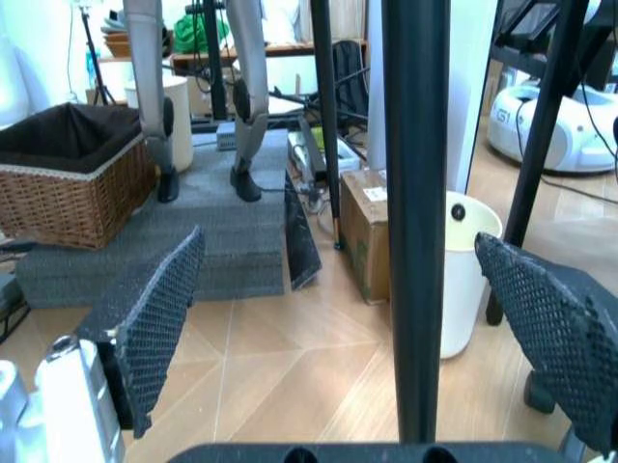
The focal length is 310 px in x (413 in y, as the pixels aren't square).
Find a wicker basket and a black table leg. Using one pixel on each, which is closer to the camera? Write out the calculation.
Wicker basket: pixel (48, 206), depth ≈ 86.1 cm
Black table leg: pixel (417, 26), depth ≈ 21.4 cm
Comparison: 21.4 < 86.1
Closer to the camera: black table leg
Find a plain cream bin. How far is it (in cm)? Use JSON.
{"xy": [464, 282], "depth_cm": 64.3}
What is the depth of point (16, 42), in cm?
217.2
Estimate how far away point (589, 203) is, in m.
1.272
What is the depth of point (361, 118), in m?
1.877
